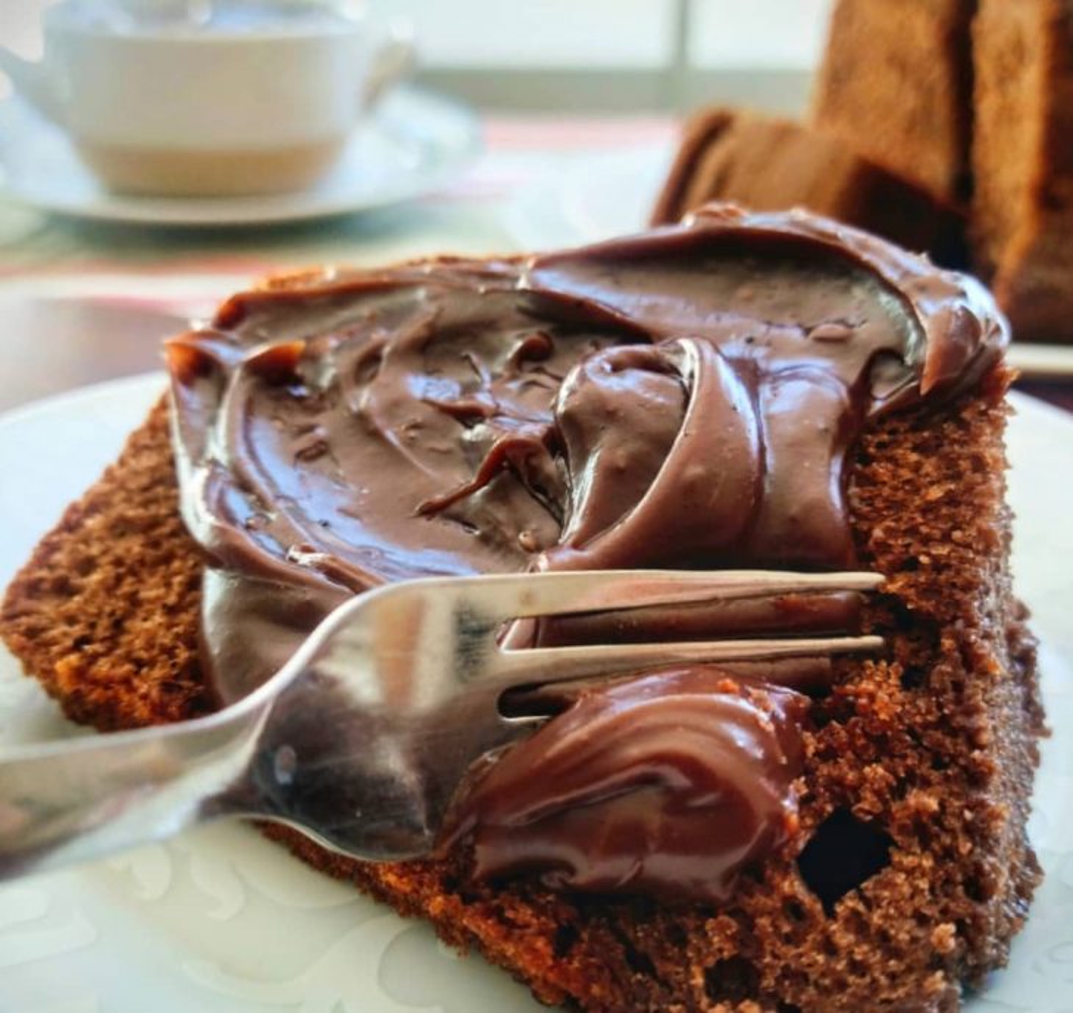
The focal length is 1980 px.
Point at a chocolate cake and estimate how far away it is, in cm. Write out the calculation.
Pixel: (804, 181)
Edges: (681, 149), (963, 225)
Apparent size = sqrt((963 - 681)^2 + (225 - 149)^2) = 292 px
True size ≈ 5.2 cm
Distance = focal length * true size / apparent size = 1980 * 5.2 / 292 = 35.3 cm
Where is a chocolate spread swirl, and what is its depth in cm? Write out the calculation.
Pixel: (569, 477)
Edges: (187, 524), (998, 353)
Apparent size = sqrt((998 - 187)^2 + (524 - 353)^2) = 829 px
True size ≈ 8.8 cm
Distance = focal length * true size / apparent size = 1980 * 8.8 / 829 = 21.0 cm
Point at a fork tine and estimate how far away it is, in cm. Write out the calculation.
Pixel: (638, 588)
Edges: (444, 584), (881, 580)
Apparent size = sqrt((881 - 444)^2 + (584 - 580)^2) = 437 px
True size ≈ 4.1 cm
Distance = focal length * true size / apparent size = 1980 * 4.1 / 437 = 18.6 cm
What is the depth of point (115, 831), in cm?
16.3
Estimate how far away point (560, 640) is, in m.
0.19
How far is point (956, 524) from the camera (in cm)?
20.8
